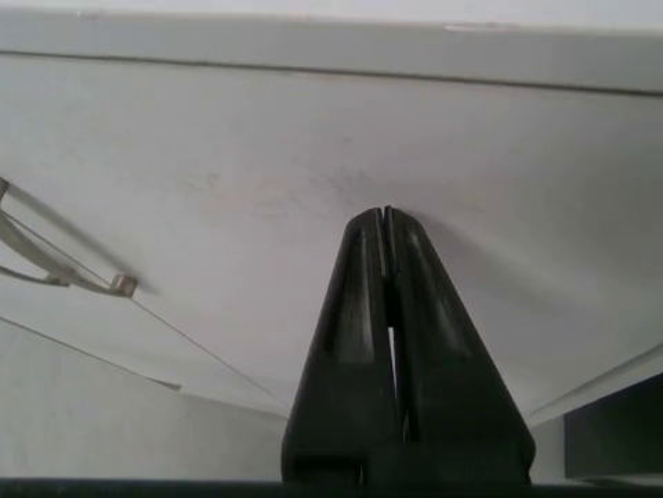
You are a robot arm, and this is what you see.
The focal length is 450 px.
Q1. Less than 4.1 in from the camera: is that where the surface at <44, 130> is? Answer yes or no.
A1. No.

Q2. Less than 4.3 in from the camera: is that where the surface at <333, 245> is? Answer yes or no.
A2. No.

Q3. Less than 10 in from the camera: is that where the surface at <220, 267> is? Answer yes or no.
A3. Yes.

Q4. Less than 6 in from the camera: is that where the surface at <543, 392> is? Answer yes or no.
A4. No.

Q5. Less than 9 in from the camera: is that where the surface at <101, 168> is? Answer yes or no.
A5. Yes.

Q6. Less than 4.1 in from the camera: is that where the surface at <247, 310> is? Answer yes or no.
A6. No.

